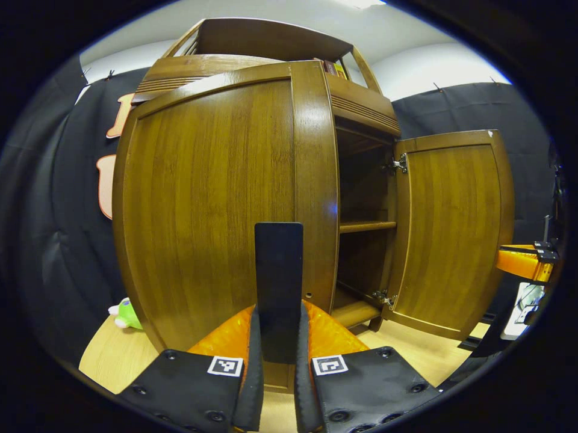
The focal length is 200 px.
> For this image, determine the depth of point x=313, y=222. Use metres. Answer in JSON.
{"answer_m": 0.158}
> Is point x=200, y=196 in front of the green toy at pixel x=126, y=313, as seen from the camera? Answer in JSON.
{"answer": true}
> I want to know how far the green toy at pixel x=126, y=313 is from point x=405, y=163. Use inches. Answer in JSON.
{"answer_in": 35.2}
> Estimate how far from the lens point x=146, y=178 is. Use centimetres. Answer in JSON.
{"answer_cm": 18.8}
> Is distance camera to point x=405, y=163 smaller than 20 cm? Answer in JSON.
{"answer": false}
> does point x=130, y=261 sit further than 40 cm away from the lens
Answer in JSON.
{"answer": false}
